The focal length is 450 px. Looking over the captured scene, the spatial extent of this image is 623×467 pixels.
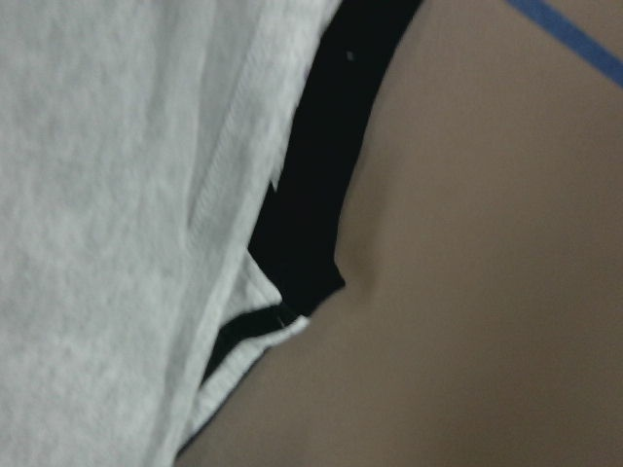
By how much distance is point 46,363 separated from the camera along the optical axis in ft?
0.535

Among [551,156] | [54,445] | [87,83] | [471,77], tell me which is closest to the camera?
[87,83]

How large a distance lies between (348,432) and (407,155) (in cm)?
13.3

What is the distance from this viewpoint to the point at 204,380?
0.180m

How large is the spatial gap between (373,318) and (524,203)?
0.299 feet

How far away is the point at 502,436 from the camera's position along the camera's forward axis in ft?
0.807

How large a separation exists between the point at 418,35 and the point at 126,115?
0.382 ft

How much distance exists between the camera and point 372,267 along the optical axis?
0.655 ft

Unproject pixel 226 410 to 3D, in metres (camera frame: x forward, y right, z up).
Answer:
(0.195, -0.038, -0.077)

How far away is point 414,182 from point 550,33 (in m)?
0.090

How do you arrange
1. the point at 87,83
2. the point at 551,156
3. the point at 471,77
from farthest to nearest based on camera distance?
1. the point at 551,156
2. the point at 471,77
3. the point at 87,83

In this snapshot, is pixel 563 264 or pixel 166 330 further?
pixel 563 264

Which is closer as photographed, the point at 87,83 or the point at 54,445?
the point at 87,83

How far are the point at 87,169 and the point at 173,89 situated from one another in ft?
0.133

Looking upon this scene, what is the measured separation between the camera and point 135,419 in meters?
0.175

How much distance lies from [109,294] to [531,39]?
20.4 centimetres

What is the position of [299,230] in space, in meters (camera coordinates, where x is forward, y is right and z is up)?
(0.181, -0.005, 0.001)

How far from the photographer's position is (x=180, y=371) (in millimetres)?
175

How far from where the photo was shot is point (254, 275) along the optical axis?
17.8 cm

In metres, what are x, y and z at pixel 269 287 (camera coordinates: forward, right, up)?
(0.179, -0.017, -0.022)

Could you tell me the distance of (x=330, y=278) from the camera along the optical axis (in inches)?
7.29

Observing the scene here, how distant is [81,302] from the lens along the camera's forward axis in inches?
6.40

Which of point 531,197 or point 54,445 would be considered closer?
point 54,445
